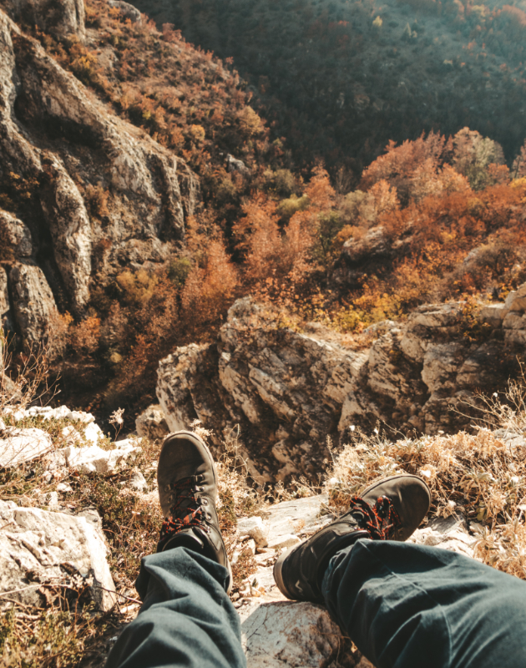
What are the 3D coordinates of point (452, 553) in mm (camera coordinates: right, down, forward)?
(839, 969, 1318)

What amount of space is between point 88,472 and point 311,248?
13.5m

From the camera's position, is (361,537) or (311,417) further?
(311,417)

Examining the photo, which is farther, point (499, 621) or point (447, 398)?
point (447, 398)

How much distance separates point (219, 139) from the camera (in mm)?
24000

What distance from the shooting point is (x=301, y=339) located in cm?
760

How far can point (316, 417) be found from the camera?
668 cm

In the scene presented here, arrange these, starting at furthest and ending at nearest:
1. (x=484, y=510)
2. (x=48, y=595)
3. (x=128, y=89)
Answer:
(x=128, y=89) → (x=484, y=510) → (x=48, y=595)

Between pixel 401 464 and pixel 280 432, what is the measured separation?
451cm

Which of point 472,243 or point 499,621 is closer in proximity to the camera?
point 499,621

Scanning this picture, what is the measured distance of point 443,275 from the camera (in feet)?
28.8

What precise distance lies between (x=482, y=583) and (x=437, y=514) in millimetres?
1328

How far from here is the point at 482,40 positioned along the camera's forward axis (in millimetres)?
40906

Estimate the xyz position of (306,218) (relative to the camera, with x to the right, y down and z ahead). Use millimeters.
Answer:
(2581, -6808, 17562)

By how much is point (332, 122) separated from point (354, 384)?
3609cm

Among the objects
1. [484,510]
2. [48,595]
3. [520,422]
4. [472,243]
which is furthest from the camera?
[472,243]

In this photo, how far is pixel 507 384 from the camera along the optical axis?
4625 mm

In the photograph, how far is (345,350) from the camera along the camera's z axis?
7070 millimetres

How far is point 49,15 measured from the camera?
17969 millimetres

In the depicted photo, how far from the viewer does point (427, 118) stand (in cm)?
3344

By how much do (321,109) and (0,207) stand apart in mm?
32925

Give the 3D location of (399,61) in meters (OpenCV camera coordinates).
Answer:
(16.86, -33.67, 36.84)

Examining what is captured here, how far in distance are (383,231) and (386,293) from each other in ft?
12.3
